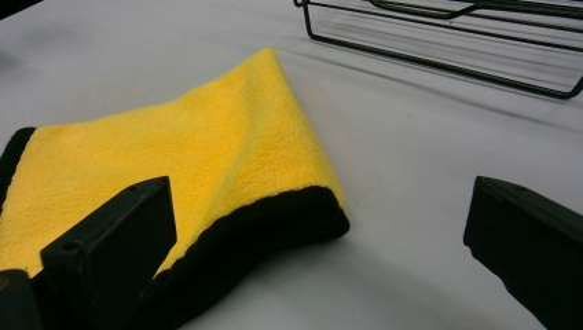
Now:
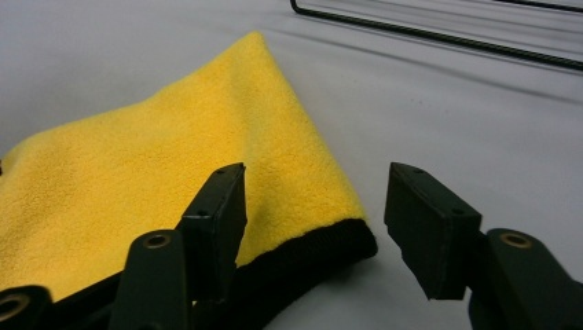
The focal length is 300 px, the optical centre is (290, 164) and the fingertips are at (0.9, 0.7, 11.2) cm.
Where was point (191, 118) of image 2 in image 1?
[208, 115]
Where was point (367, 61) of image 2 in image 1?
[368, 80]
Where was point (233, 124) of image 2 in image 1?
[241, 121]
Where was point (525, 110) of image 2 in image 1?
[502, 128]
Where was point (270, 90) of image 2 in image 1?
[271, 89]
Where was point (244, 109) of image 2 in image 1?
[251, 108]
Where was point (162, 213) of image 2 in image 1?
[174, 187]
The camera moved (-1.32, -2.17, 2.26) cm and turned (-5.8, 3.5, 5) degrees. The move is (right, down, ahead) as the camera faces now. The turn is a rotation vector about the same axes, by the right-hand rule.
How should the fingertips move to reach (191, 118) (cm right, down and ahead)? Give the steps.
Match in image 1: (208, 115)
Lens distortion: small
Without the rotation = (208, 115) rotated by (5.8, -3.5, -5) degrees = (180, 90)
Disparity in y = 90 − 118 = -28 px
Pixels from centre = 90 − 164 = -74 px
Depth = (focal length × move down − pixels from centre × move ahead) / disparity = (300 × (-2.17) − (-74) × 2.26) / (-28) = (-651 − (-167.24)) / (-28) = -483.76 / (-28) = 17.3 cm
Right of the camera = (x − centre x) × depth / focal length = (191 − 290) × 17.3 / 300 = -5.7 cm
Down from the camera = (y − centre y) × depth / focal length = (118 − 164) × 17.3 / 300 = -2.7 cm
From the fingertips = (right, down, depth) − fingertips = (-5.7, -2.7, 17.3) − (0.9, 0.7, 11.2) = (-6.6, -3.4, 6.1) cm
Between the fingers? no
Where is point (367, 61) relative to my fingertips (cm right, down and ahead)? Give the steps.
Match in image 1: (368, 80)
Lens distortion: small
Without the rotation = (368, 80) rotated by (5.8, -3.5, -5) degrees = (342, 42)
Disparity in x = 342 − 367 = -25 px
Pixels from centre = 342 − 290 = 52 px
Depth = (focal length × move right − pixels from centre × move ahead) / disparity = (300 × (-1.32) − 52 × 2.26) / (-25) = (-396 − 117.52) / (-25) = -513.52 / (-25) = 20.5 cm
Right of the camera = (x − centre x) × depth / focal length = (367 − 290) × 20.5 / 300 = 5.3 cm
Down from the camera = (y − centre y) × depth / focal length = (61 − 164) × 20.5 / 300 = -7.0 cm
From the fingertips = (right, down, depth) − fingertips = (5.3, -7.0, 20.5) − (0.9, 0.7, 11.2) = (4.4, -7.7, 9.3) cm
Between the fingers? no
